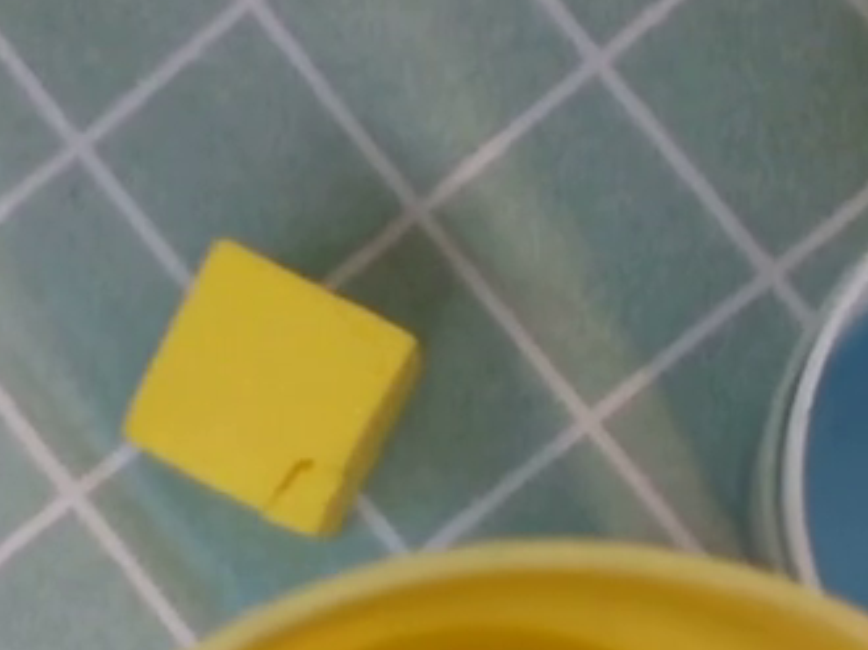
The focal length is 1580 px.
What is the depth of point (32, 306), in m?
0.282
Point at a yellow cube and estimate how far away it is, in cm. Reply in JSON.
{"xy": [274, 388], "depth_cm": 24.4}
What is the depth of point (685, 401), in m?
0.273
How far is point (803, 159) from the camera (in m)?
0.271
